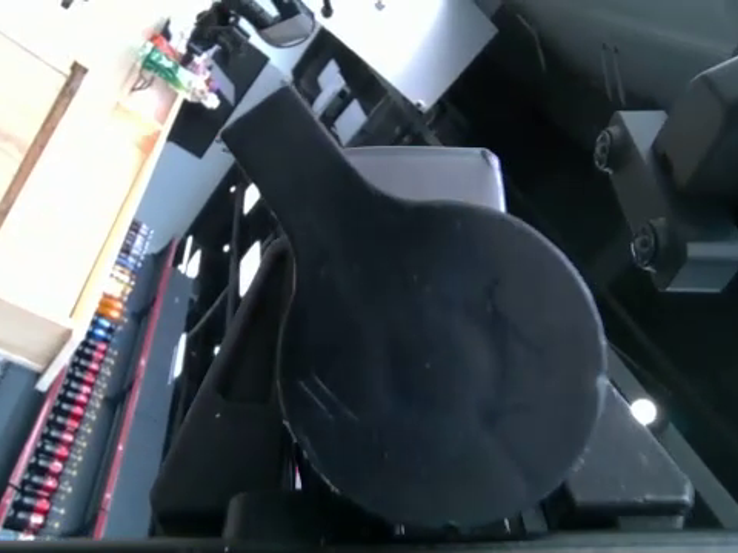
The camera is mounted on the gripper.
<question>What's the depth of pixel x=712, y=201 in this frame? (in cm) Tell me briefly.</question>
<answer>Estimated at 24.9 cm.</answer>
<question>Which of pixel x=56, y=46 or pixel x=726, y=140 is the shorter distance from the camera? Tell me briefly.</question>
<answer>Pixel x=726, y=140, I think.</answer>
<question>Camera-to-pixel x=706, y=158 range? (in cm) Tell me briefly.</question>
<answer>Estimated at 23.7 cm.</answer>
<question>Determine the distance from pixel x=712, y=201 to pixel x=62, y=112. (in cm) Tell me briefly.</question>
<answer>Around 71.8 cm, point to point.</answer>
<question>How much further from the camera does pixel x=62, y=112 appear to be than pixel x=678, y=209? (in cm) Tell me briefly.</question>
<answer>39.8 cm.</answer>
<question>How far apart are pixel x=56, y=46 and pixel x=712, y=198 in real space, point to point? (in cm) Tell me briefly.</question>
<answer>Roughly 70.6 cm.</answer>
